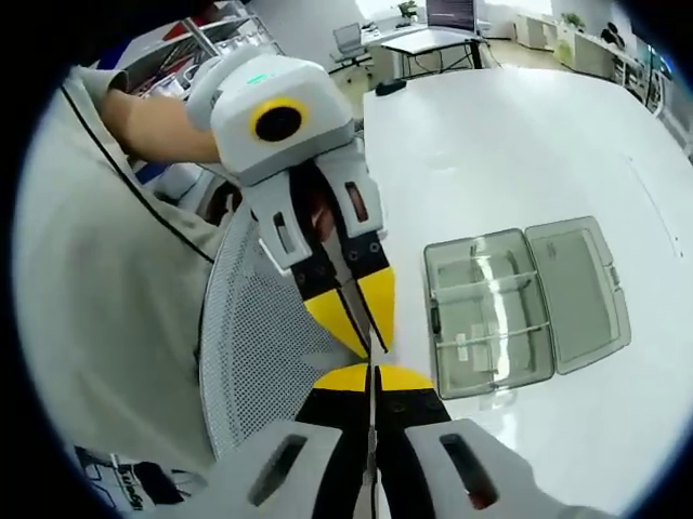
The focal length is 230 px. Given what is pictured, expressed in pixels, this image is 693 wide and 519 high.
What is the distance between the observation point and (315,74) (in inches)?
2.80

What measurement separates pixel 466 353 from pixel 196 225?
35.7 cm

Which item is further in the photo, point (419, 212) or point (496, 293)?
point (419, 212)

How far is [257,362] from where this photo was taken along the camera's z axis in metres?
0.212

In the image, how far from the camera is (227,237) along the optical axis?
227 mm

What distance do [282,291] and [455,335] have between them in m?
0.215

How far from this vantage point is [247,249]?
9.55 inches

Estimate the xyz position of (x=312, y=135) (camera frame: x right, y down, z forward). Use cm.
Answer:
(-2.7, -6.5, 10.1)

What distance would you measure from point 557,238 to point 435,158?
0.796ft

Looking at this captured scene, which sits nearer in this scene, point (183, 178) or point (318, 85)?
point (318, 85)

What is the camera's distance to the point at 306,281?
4.90 inches

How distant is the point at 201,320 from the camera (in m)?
0.182

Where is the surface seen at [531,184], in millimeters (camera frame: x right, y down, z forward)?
(254, -120, 265)

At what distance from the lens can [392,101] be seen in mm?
502

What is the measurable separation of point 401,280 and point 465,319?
9.5cm

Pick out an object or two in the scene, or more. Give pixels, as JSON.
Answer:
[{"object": "clear fixture", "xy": [509, 308]}]

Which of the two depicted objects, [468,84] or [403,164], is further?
[468,84]

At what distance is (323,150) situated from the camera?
12.2cm
